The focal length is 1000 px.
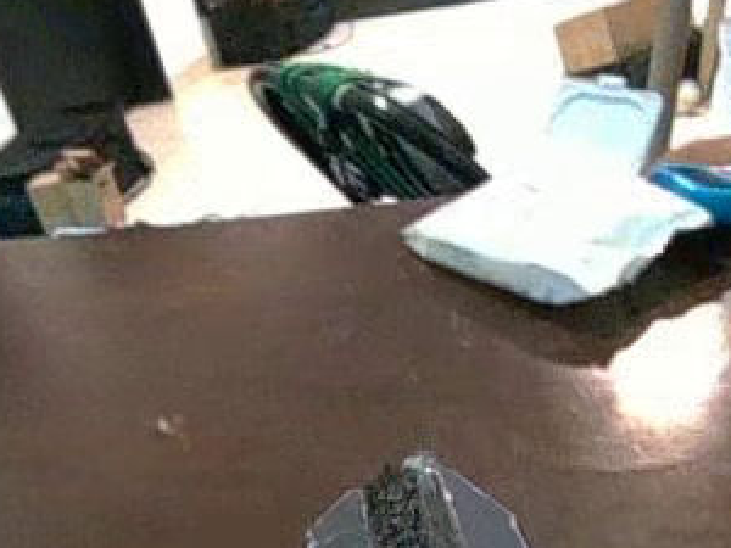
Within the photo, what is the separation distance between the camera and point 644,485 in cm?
40.1

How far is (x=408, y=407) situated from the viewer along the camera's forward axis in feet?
1.59

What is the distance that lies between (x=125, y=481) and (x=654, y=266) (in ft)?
0.99

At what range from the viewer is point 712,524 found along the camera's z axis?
1.225 ft

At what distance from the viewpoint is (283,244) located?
696 millimetres

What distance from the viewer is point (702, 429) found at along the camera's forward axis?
42.4 cm

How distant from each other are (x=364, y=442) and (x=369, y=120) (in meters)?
0.46

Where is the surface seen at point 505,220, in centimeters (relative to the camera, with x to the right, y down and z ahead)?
(7.9, -2.8, 58.0)

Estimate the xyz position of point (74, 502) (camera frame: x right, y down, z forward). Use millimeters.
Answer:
(-145, 114, 478)

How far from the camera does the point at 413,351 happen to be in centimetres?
53.2

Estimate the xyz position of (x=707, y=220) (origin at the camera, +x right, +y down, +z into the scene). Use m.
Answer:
(0.176, -0.025, 0.536)

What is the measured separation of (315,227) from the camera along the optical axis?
709mm

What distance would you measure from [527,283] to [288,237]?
0.715 feet

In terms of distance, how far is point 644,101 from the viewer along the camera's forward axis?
0.58 meters

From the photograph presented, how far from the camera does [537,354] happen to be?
503 mm
